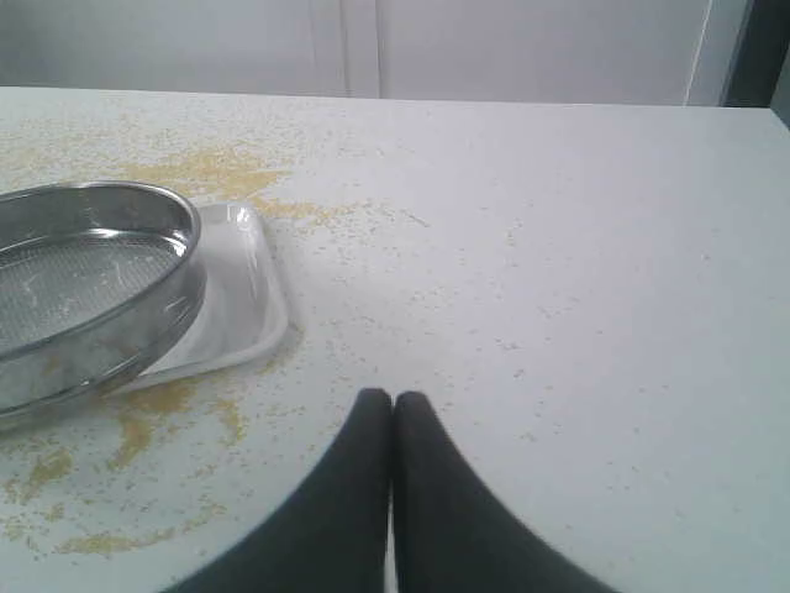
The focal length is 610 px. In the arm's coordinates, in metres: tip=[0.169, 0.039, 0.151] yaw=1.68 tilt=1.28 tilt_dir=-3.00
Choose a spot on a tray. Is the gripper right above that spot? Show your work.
Tray: at (248, 298)
Spot straight below the gripper: below the picture
Error right in the picture: about -0.111 m
Error up in the picture: about 0.243 m
Picture right, in the arm's axes = (cos(yaw), sin(yaw)) = (cos(1.68), sin(1.68)) = (-0.109, 0.994)
Picture up, in the arm's axes = (-sin(yaw), cos(yaw)) = (-0.994, -0.109)
Move = error right * picture right + error up * picture up = -0.111 * (-0.109, 0.994) + 0.243 * (-0.994, -0.109) = (-0.229, -0.137) m
New position = tip + move = (0.169, 0.039) + (-0.229, -0.137) = (-0.060, -0.098) m
Distance to move = sqrt((-0.229)^2 + (-0.137)^2) = 0.267 m
Lined up (within 0.02 m)? 0.267 >= 0.02, so no
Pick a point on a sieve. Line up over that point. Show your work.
Sieve: at (87, 289)
Spot straight below the gripper: below the picture
Error right in the picture: about -0.222 m
Error up in the picture: about 0.252 m
Picture right, in the arm's axes = (cos(yaw), sin(yaw)) = (cos(1.68), sin(1.68)) = (-0.109, 0.994)
Picture up, in the arm's axes = (-sin(yaw), cos(yaw)) = (-0.994, -0.109)
Move = error right * picture right + error up * picture up = -0.222 * (-0.109, 0.994) + 0.252 * (-0.994, -0.109) = (-0.226, -0.248) m
New position = tip + move = (0.169, 0.039) + (-0.226, -0.248) = (-0.057, -0.209) m
Distance to move = sqrt((-0.226)^2 + (-0.248)^2) = 0.336 m
Already lined up (within 0.02 m)? 0.336 >= 0.02, so no
